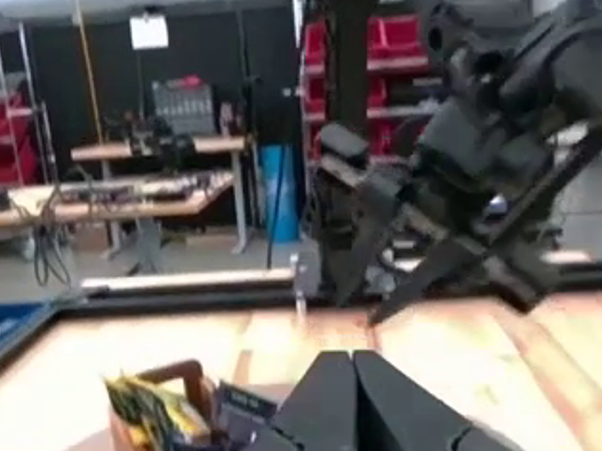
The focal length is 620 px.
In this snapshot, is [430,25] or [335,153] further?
[430,25]

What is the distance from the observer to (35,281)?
3.516 meters

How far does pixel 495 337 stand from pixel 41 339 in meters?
0.517

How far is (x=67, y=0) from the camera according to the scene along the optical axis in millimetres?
4495

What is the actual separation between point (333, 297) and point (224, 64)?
3955mm

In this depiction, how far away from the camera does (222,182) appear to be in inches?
93.85

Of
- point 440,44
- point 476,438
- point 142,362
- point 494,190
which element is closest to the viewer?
point 476,438

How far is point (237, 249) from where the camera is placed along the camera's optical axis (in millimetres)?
3768

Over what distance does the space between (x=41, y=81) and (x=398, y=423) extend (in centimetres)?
490.2

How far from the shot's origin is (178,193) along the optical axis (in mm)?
2131

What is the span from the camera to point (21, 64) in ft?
14.645

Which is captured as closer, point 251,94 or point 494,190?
point 494,190

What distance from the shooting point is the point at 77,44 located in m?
4.460

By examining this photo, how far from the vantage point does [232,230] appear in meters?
4.060

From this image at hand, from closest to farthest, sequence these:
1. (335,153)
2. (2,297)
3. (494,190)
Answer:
(494,190)
(335,153)
(2,297)

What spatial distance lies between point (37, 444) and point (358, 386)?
0.482 metres

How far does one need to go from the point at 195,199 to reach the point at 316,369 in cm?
198.2

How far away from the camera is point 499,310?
2.334 ft

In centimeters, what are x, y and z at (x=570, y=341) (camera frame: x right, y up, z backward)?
(27.1, -11.7, -61.5)

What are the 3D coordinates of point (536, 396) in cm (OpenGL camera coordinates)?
(19.7, -14.4, -50.9)

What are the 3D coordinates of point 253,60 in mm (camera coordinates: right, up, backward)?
(-337, 1151, -4449)

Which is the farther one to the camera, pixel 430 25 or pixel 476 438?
pixel 430 25

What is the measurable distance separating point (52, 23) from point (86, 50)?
29.9 cm
